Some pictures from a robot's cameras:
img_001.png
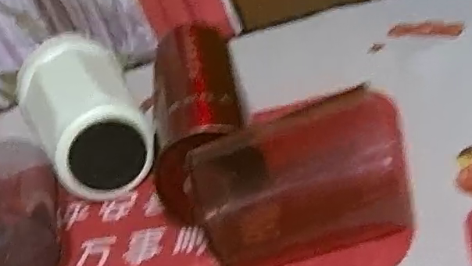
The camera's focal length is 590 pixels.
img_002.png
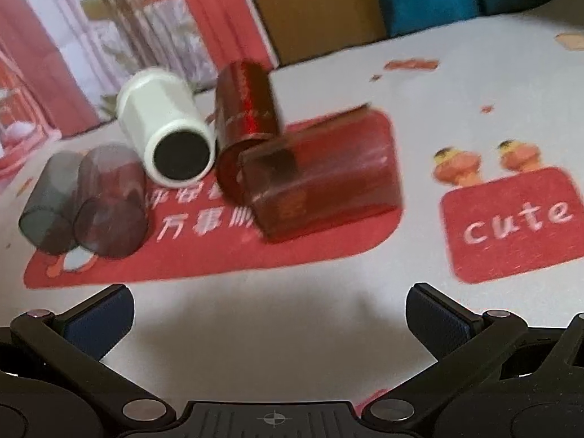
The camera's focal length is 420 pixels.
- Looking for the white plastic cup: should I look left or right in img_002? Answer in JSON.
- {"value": "left"}
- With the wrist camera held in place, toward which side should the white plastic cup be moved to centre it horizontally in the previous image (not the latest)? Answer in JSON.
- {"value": "right"}
